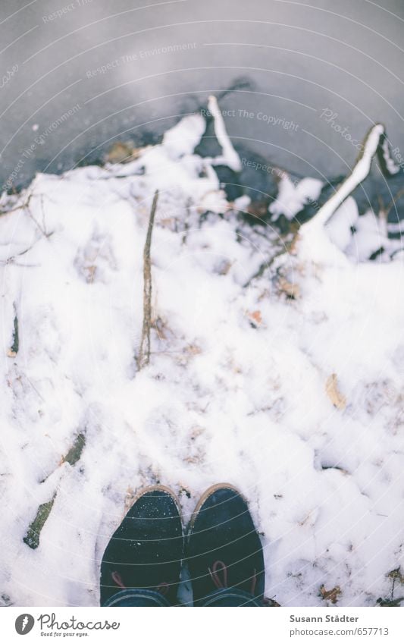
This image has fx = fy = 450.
> Distance from camera to the spot at <204, 397>: does it exceed 74 cm? (Y/N)
N
> Need depth of the pair of black shoes from the camera. Round it.
58 cm
> The dark shoe at <145, 546> — depth? Round it.
58 cm
> If I drew a straight line from the spot at <231, 267> to the dark shoe at <145, 546>, how long would it be? Round it.
37 cm
